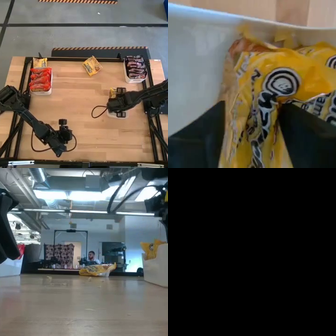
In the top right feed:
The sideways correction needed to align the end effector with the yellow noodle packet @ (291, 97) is 2 centimeters right.
